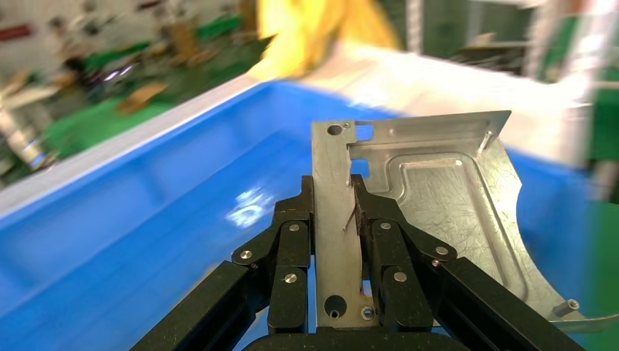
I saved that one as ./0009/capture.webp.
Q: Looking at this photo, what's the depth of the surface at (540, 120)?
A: 46.6 centimeters
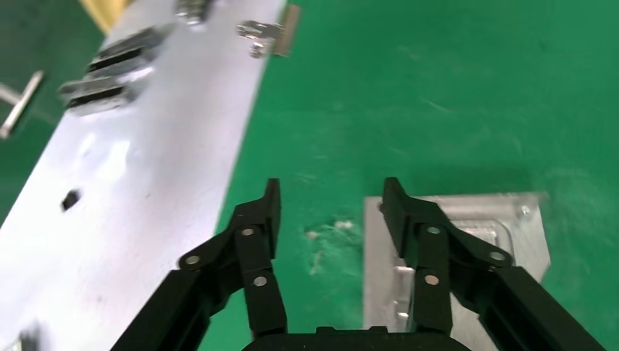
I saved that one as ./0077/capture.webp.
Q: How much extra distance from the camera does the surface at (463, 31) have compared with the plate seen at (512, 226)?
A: 7.6 centimeters
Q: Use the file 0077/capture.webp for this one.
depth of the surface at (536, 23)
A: 27.3 centimeters
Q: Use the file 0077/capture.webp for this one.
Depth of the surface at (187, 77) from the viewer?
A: 54.1 centimeters
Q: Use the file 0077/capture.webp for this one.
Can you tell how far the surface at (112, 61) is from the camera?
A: 59.2 centimeters
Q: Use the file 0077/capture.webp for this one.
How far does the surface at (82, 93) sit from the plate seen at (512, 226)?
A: 67.6 centimeters
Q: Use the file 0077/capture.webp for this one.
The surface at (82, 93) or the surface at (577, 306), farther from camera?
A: the surface at (82, 93)
